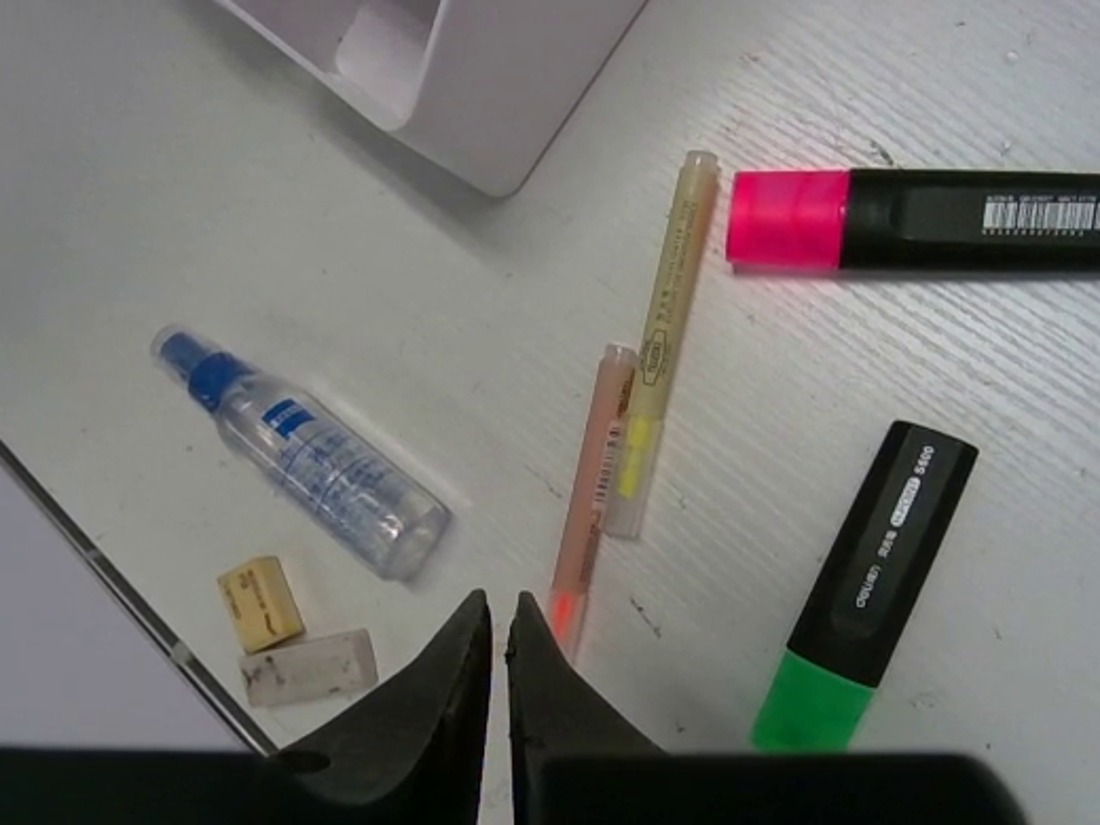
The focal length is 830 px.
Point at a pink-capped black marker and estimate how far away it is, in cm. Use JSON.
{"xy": [961, 221], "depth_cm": 21.7}
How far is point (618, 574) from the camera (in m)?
0.273
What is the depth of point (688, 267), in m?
0.251
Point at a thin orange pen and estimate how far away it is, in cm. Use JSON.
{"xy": [616, 369], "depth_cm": 26.2}
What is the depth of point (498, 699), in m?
0.097
